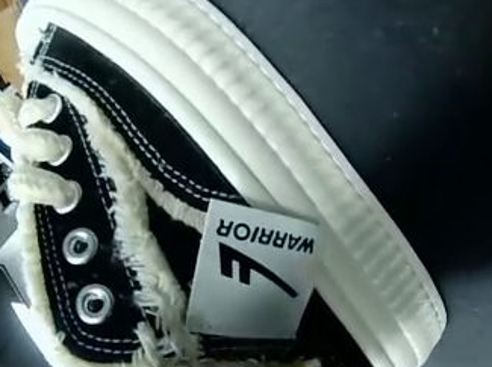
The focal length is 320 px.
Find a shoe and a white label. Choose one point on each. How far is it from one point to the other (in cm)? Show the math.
Shoe: pixel (153, 114), depth: about 8.9 cm
White label: pixel (253, 271), depth: about 8.7 cm
Offset in the image plane: about 5.4 cm
Depth offset = 8.9 - 8.7 = 0.2 cm
Straight-line distance = sqrt(offset in the image plane^2 + depth offset^2) = sqrt(5.4^2 + 0.2^2) = 5.4 cm
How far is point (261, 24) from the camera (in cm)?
7.8
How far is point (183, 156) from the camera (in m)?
0.09
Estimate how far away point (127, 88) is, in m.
0.09
